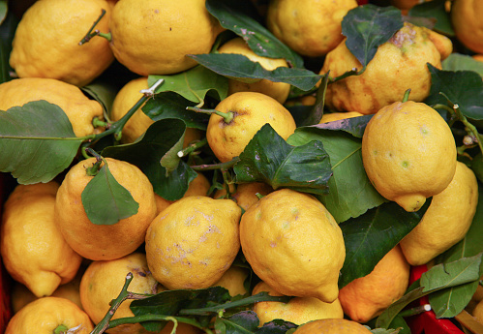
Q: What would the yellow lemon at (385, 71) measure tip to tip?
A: 4.1 in.
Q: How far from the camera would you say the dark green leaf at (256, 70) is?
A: 18.4 in.
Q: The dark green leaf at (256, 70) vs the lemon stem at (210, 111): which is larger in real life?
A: The dark green leaf.
